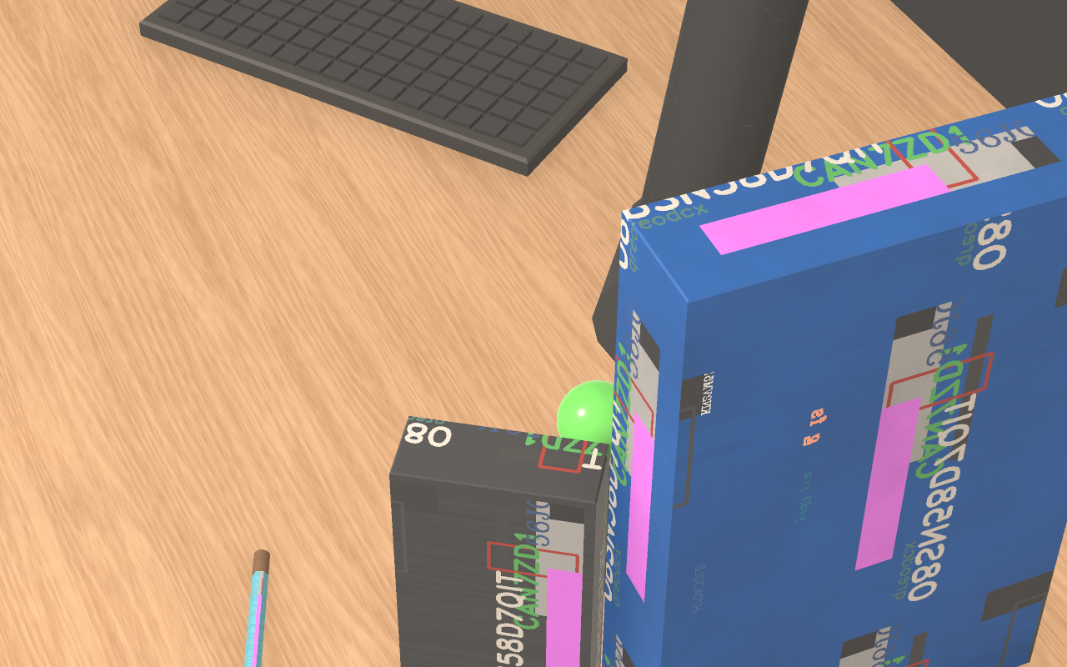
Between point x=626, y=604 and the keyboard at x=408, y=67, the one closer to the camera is point x=626, y=604.
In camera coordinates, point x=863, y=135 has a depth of 52 in.
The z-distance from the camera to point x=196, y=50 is 54 in.
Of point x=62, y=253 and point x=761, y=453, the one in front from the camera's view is point x=761, y=453.
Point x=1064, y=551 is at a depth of 42 in.
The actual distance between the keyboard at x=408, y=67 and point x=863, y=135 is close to 12 in.
